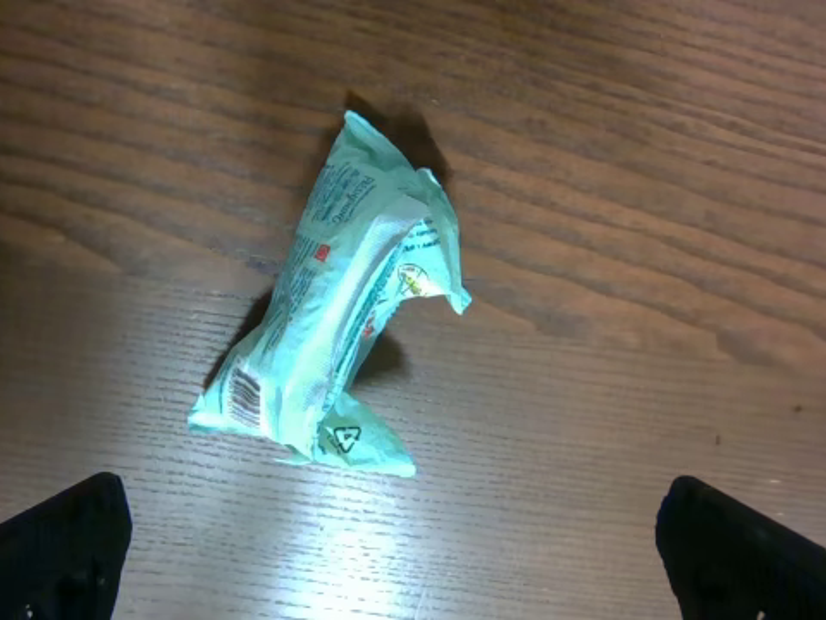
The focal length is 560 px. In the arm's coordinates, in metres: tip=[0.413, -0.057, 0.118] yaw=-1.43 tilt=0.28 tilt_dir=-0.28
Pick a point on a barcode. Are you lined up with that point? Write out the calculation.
Barcode: pixel (245, 396)
Going straight down, the gripper lands at: (357, 368)
Gap right in the picture: about -0.036 m
Gap up in the picture: about -0.012 m
Picture right, in the arm's axes = (cos(yaw), sin(yaw)) = (cos(-1.43), sin(-1.43)) = (0.140, -0.990)
Picture up, in the arm's axes = (-sin(yaw), cos(yaw)) = (0.990, 0.140)
Move = gap right * picture right + gap up * picture up = -0.036 * (0.140, -0.990) + (-0.012) * (0.990, 0.140) = (-0.017, 0.034) m
New position = tip + move = (0.413, -0.057) + (-0.017, 0.034) = (0.396, -0.023) m
Length of the move = sqrt((-0.017)^2 + 0.034^2) = 0.038 m
Lined up (within 0.02 m)? 0.038 >= 0.02, so no
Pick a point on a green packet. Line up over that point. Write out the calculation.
Green packet: pixel (343, 302)
Going straight down, the gripper lands at: (357, 368)
Gap right in the picture: about -0.004 m
Gap up in the picture: about 0.022 m
Picture right, in the arm's axes = (cos(yaw), sin(yaw)) = (cos(-1.43), sin(-1.43)) = (0.140, -0.990)
Picture up, in the arm's axes = (-sin(yaw), cos(yaw)) = (0.990, 0.140)
Move = gap right * picture right + gap up * picture up = -0.004 * (0.140, -0.990) + 0.022 * (0.990, 0.140) = (0.021, 0.007) m
New position = tip + move = (0.413, -0.057) + (0.021, 0.007) = (0.434, -0.050) m
Length of the move = sqrt(0.021^2 + 0.007^2) = 0.022 m
Lined up before the move (within 0.02 m)? 0.022 >= 0.02, so no
